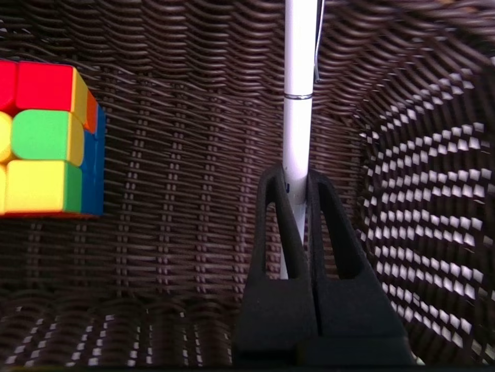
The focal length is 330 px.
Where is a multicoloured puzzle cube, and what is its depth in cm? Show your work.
Pixel: (22, 117)
Edges: (22, 62), (22, 216)
Span in pixels = 216 − 62 = 154 px
Physical span ≈ 5.6 cm
Distance = focal length × physical span / span in pixels = 330 × 5.6 / 154 = 12.0 cm
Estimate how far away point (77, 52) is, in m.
0.178
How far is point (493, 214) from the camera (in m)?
0.150
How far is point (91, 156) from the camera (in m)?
0.152
